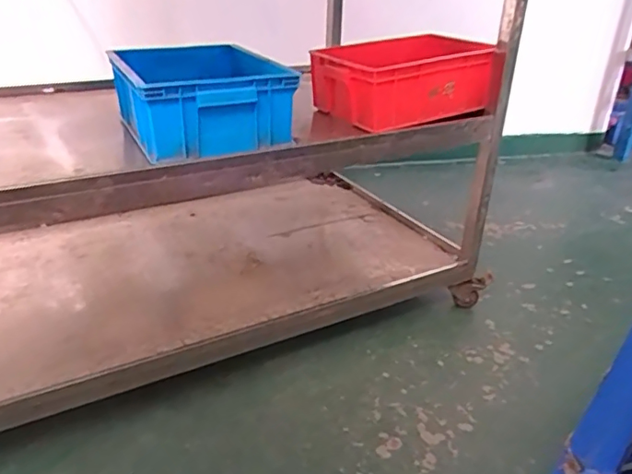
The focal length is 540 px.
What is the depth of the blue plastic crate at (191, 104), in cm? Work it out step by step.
Opposite edges: (117, 97), (300, 79)
Real span ≈ 39.0 cm
Span in the image = sqrt((300 - 117)^2 + (97 - 79)^2) = 184 px
Distance = focal length * real span / span in the image = 540 * 39.0 / 184 = 114.5 cm
